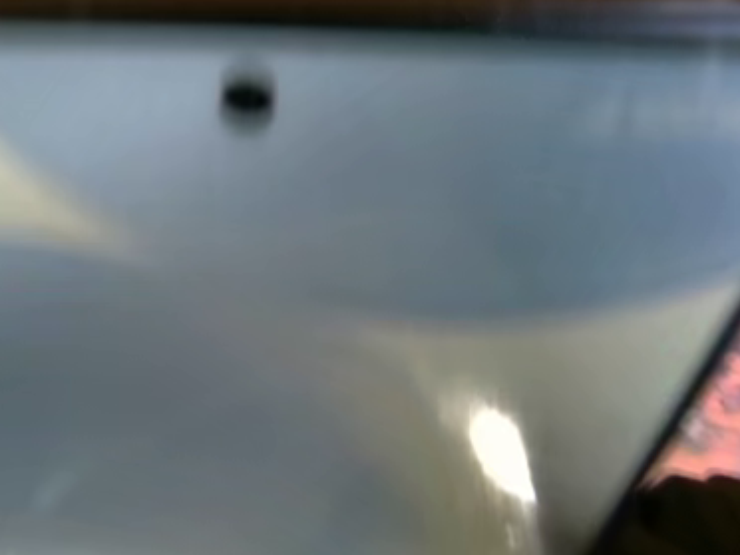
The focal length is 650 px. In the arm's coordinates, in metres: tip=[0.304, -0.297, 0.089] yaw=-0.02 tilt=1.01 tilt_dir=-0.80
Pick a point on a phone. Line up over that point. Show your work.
Phone: at (267, 293)
Where the gripper would land: (273, 526)
Offset right in the picture ≈ 0.010 m
Offset up in the picture ≈ 0.048 m
Picture right, in the arm's axes = (cos(yaw), sin(yaw)) = (cos(-0.02), sin(-0.02)) = (1.000, -0.020)
Picture up, in the arm's axes = (-sin(yaw), cos(yaw)) = (0.020, 1.000)
Move = offset right × picture right + offset up × picture up = 0.010 × (1.000, -0.020) + 0.048 × (0.020, 1.000) = (0.011, 0.048) m
Target = tip + move = (0.304, -0.297) + (0.011, 0.048) = (0.315, -0.249) m
Length of the move = √(0.011² + 0.048²) = 0.049 m
Lined up before the move (within 0.02 m)? 0.049 ≥ 0.02, so no
